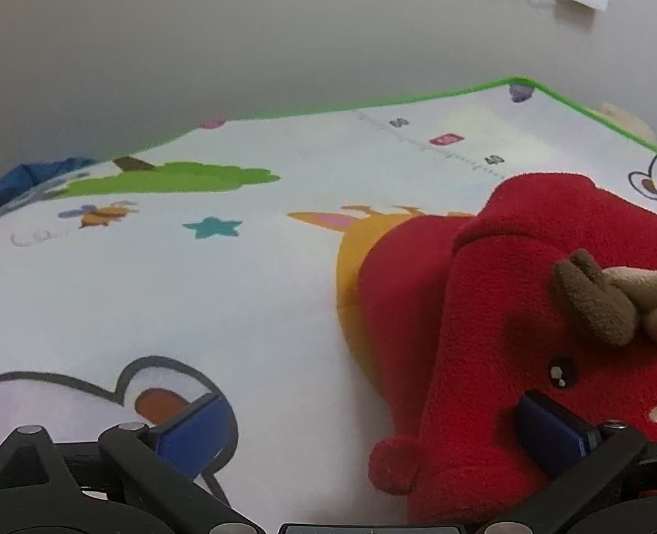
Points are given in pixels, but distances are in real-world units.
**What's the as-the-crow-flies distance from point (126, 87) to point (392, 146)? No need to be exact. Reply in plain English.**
The 3D distance between point (126, 87) and point (392, 146) comes to 534 millimeters.

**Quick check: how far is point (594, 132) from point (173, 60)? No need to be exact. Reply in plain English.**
Measured point to point, point (594, 132) and point (173, 60) are 767 millimeters apart.

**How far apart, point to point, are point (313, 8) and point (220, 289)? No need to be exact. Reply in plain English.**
Taking depth into account, point (313, 8) and point (220, 289) are 729 millimeters apart.

